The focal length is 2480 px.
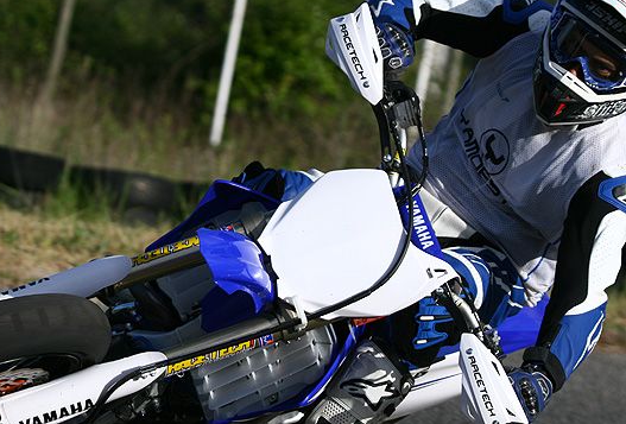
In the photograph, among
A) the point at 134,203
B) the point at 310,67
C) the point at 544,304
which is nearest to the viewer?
the point at 544,304

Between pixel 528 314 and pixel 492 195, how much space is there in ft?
1.39

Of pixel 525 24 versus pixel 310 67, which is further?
pixel 310 67

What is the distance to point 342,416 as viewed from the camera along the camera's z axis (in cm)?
784

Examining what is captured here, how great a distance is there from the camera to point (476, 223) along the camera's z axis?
856 cm

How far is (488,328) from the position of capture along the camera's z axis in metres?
7.13

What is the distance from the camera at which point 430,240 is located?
7.38m

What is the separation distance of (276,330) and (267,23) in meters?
30.2

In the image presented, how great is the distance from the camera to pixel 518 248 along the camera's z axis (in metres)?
8.56

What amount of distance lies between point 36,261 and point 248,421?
272 inches

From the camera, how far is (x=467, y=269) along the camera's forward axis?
7.93 meters

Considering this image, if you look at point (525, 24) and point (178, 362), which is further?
point (525, 24)

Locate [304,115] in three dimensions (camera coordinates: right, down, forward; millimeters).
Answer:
(-113, -1305, 33721)

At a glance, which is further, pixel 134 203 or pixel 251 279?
pixel 134 203

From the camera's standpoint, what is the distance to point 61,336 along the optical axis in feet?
21.2

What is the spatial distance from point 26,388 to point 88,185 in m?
10.8

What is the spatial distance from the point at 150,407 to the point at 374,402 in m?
0.79

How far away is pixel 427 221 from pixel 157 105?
67.7 ft

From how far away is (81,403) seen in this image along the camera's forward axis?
6689 millimetres

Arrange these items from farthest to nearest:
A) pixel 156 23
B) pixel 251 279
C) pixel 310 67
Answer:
pixel 156 23 > pixel 310 67 > pixel 251 279

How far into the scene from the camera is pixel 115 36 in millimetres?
44130

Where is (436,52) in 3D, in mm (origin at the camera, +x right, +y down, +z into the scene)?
(1247, -1608, 25165)

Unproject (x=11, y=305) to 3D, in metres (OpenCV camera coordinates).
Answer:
(-0.78, 0.24, 6.43)
